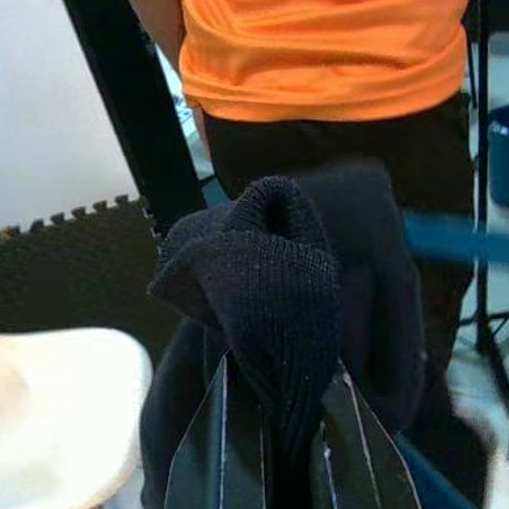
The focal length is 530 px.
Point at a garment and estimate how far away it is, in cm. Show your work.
Position in the image: (287, 42)
Edges: (184, 44), (465, 44)
Apparent size = 465 − 184 = 281 px
True size ≈ 33.7 cm
Distance from the camera = focal length × true size ÷ apparent size = 530 × 33.7 ÷ 281 = 63.6 cm
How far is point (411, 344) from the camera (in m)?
0.111
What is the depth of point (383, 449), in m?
0.071
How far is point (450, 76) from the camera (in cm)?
60.2
